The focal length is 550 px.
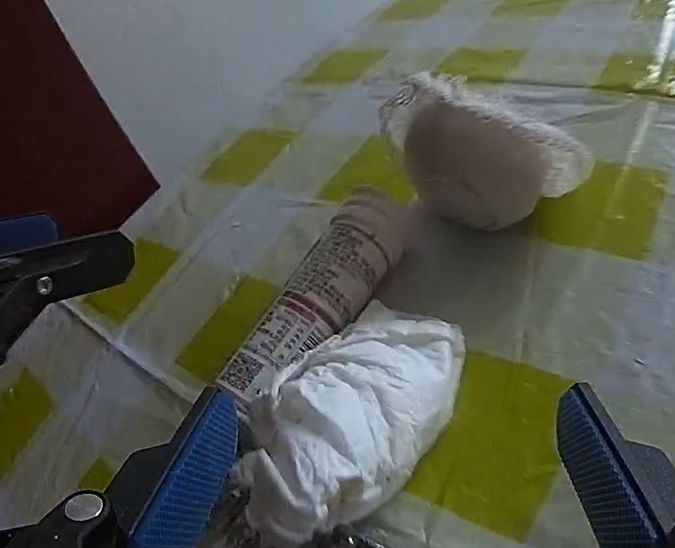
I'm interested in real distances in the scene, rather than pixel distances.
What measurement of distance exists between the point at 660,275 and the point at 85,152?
36.1cm

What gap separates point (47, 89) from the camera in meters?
0.322

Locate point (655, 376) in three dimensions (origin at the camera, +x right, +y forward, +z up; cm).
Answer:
(9.8, 14.8, -3.3)

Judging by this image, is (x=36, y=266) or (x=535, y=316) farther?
(x=535, y=316)

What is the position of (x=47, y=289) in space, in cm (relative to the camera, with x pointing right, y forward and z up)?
(-8.7, 14.7, -0.5)

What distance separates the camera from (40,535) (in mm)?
68

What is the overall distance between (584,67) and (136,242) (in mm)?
297

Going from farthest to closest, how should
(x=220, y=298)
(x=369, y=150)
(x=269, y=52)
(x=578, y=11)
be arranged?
1. (x=269, y=52)
2. (x=578, y=11)
3. (x=369, y=150)
4. (x=220, y=298)

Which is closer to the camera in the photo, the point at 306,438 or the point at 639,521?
the point at 639,521

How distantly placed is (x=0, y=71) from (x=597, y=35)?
0.396 meters

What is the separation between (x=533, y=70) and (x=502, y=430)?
0.763ft

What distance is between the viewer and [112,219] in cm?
38.5

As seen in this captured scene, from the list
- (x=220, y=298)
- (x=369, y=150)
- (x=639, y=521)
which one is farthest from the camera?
(x=369, y=150)

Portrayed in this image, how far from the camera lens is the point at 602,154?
0.743 ft

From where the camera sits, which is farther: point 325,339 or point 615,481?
point 325,339

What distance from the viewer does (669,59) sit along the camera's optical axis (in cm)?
25.9

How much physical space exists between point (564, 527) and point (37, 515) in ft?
0.723

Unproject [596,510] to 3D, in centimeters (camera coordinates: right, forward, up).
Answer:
(4.7, 8.6, -4.4)

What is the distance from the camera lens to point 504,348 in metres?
0.180

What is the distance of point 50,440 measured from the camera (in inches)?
9.41

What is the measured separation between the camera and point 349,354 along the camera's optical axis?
16.5 cm

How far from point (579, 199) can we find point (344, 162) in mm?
135

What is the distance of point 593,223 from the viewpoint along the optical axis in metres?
0.201
